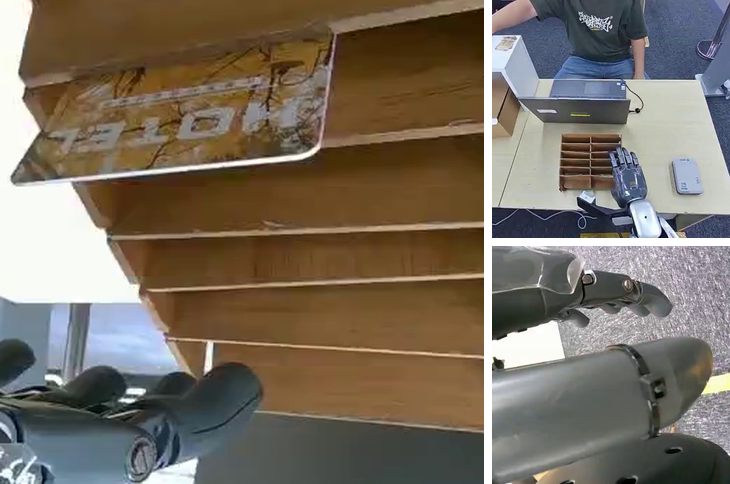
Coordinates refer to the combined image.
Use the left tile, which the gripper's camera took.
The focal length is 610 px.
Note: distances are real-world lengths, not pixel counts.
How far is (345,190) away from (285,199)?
1.4 cm

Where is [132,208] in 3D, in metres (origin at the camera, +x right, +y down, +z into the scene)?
(-0.030, -0.009, 0.162)

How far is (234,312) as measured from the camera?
193 millimetres

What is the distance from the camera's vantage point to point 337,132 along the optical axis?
0.125 metres

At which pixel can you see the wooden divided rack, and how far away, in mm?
[376,190], 144 mm

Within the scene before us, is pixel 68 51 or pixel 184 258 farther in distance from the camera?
pixel 184 258

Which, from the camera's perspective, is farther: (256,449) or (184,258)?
(256,449)

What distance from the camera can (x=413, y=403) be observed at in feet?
0.632

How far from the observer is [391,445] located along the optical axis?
270 millimetres

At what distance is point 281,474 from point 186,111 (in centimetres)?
21.2

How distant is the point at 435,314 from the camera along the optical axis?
17.6 cm

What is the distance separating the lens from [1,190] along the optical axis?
1.251ft

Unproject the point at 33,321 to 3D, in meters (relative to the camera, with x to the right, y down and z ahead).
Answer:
(-0.541, 0.210, 1.508)

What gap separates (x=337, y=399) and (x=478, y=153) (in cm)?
9.0

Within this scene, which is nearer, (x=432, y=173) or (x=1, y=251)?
(x=432, y=173)

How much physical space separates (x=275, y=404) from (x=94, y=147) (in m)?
0.128

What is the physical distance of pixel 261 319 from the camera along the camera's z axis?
0.189 meters

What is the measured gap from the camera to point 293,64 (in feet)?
0.340

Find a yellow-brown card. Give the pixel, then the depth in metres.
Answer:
(181, 111), 0.102 metres
